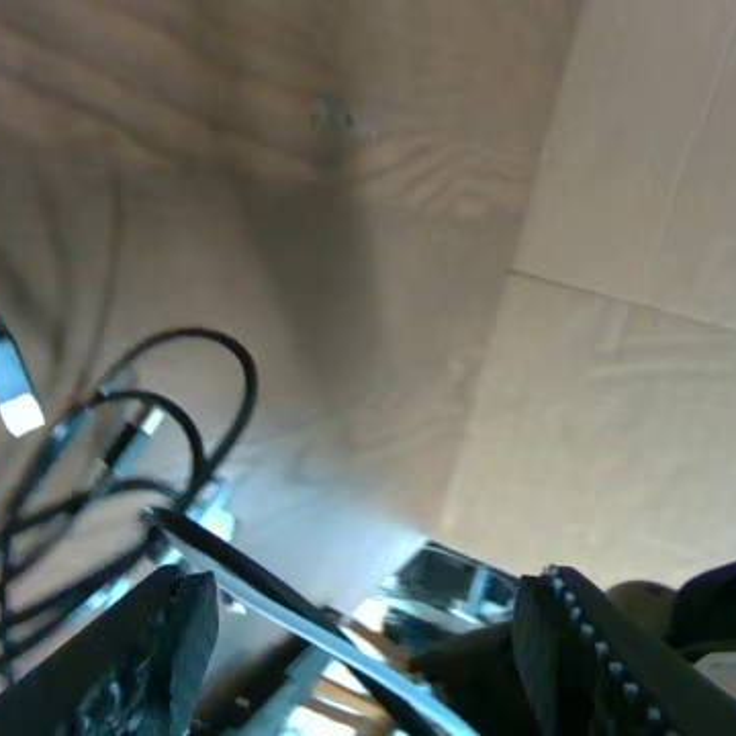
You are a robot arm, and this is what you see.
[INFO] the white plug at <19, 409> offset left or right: Left: 0.136 metres.
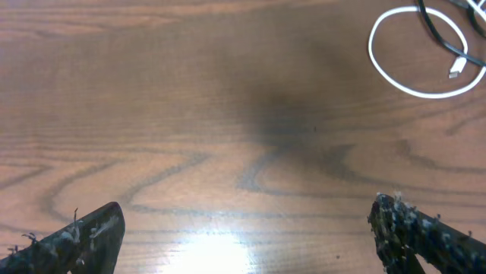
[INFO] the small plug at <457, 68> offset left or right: Right: 0.240 metres.
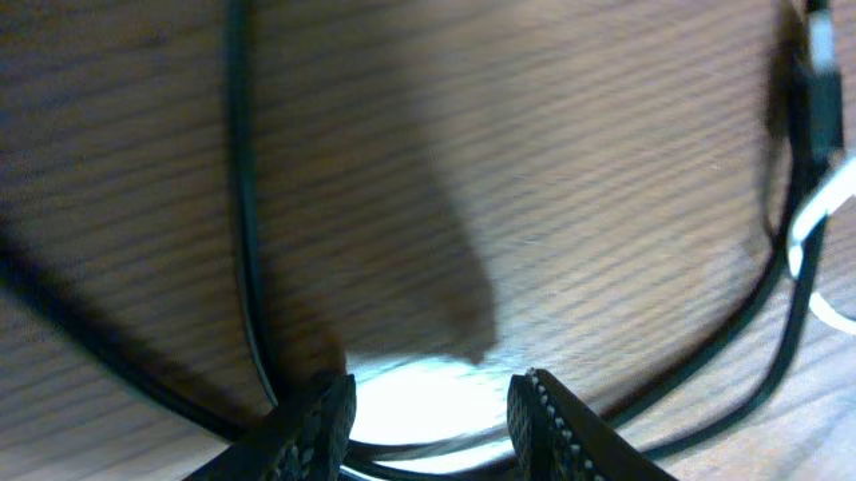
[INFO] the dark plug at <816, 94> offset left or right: Right: 0.105 metres.
